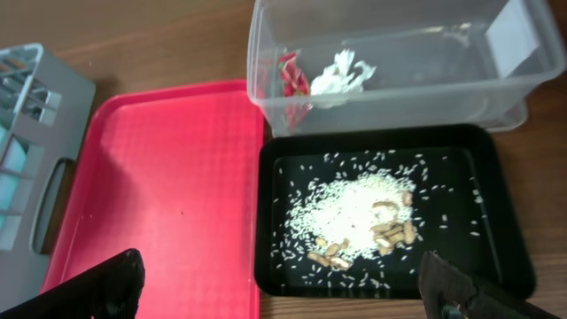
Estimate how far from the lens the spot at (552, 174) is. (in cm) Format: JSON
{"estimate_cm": 32.7}
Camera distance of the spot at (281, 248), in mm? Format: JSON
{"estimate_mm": 352}
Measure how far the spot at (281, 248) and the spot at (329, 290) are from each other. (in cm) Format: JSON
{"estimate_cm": 7.2}
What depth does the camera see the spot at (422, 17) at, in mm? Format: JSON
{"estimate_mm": 409}
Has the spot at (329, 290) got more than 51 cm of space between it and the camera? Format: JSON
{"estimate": false}
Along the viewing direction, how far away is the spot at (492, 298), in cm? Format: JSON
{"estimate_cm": 6.3}
